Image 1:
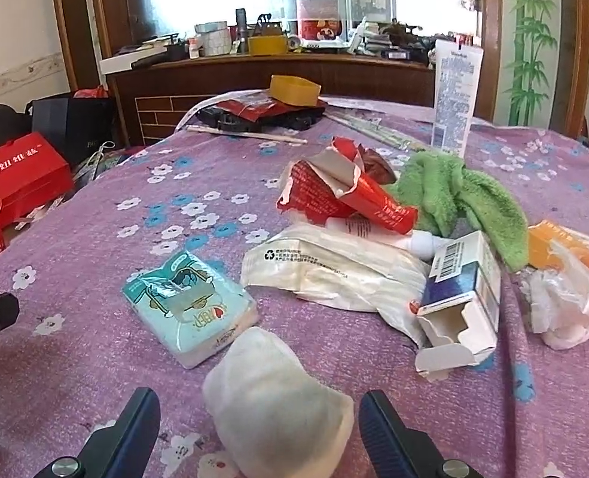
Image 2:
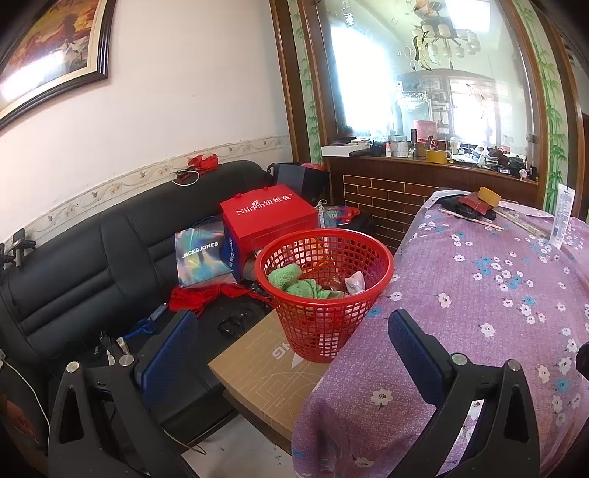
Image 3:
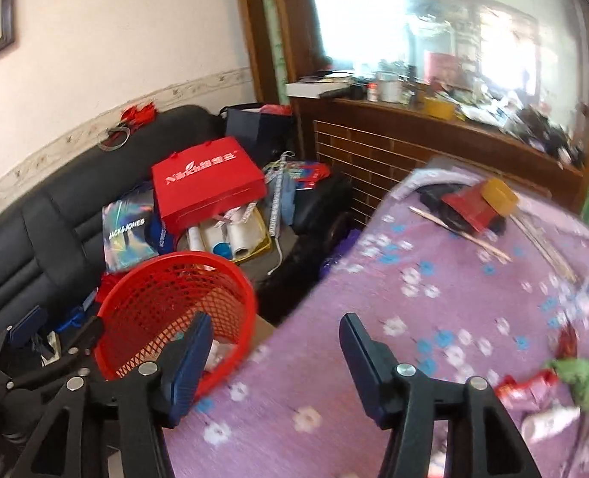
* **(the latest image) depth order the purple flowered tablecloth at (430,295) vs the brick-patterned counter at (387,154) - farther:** the brick-patterned counter
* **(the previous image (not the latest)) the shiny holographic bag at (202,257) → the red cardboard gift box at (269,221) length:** 12 inches
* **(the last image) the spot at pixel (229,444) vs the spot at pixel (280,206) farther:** the spot at pixel (280,206)
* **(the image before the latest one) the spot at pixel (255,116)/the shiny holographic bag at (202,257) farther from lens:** the spot at pixel (255,116)
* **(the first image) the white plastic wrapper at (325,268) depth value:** 9 inches
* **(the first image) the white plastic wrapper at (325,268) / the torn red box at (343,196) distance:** 2 inches
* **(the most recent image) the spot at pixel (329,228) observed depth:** 40 inches
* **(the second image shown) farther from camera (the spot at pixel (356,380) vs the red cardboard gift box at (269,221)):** the red cardboard gift box at (269,221)
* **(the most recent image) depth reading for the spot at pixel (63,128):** 29 inches
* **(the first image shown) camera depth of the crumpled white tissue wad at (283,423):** 5 inches
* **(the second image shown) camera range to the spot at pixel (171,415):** 16 inches
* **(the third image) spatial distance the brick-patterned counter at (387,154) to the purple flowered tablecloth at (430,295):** 28 inches
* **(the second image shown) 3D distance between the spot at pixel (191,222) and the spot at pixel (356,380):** 39 inches
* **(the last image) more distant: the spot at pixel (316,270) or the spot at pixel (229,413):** the spot at pixel (316,270)
